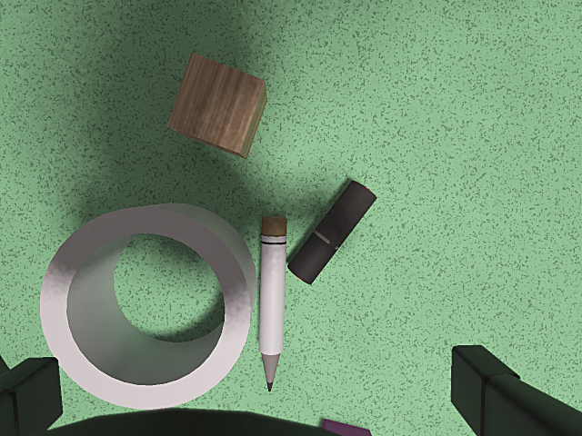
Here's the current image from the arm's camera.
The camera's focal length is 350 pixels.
<question>How far apart are the cube at (218, 105) and the spot at (283, 50) in real space, point to point?
(a) 12.0 cm
(b) 6.5 cm</question>
<answer>b</answer>
<question>Work out how far the marker at (272, 293) is from the camera's viewpoint.
(a) 20.3 cm
(b) 37.0 cm</question>
<answer>a</answer>
<question>What's the camera depth reading for the spot at (283, 50)?
(a) 20.6 cm
(b) 44.8 cm</question>
<answer>a</answer>
<question>The spot at (426, 2) — depth?
(a) 13.2 cm
(b) 20.6 cm</question>
<answer>b</answer>
